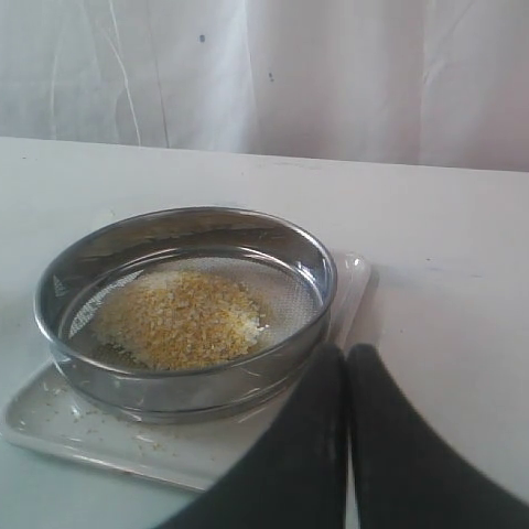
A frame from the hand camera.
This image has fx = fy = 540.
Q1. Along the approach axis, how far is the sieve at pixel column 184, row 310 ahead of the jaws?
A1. ~24.4 centimeters.

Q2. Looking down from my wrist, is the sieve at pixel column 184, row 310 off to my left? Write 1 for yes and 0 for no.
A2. 1

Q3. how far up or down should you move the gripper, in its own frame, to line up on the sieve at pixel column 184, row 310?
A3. Down: 10.5 centimeters.

